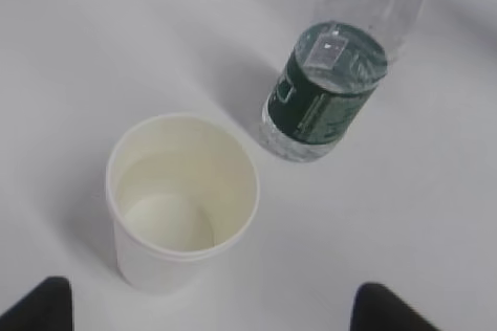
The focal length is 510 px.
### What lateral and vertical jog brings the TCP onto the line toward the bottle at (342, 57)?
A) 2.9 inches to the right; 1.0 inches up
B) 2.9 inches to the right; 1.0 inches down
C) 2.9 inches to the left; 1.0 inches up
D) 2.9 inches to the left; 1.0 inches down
A) 2.9 inches to the right; 1.0 inches up

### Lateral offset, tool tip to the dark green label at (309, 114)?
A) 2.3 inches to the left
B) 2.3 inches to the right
B) 2.3 inches to the right

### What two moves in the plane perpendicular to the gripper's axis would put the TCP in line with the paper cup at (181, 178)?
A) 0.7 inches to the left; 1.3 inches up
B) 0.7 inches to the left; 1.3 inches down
B) 0.7 inches to the left; 1.3 inches down

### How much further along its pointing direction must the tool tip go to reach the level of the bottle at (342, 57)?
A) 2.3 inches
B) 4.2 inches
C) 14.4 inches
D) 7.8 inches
D) 7.8 inches

